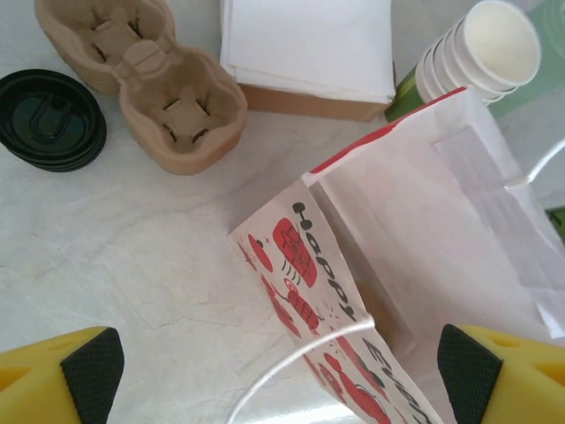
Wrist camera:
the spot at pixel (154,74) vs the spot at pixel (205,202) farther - the spot at pixel (205,202)
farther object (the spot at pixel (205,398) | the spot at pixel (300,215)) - the spot at pixel (205,398)
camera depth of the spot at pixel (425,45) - 524 mm
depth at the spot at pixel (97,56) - 334 mm
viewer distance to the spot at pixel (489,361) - 72 mm
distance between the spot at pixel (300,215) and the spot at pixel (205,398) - 293 mm
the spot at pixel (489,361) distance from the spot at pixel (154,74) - 340 mm
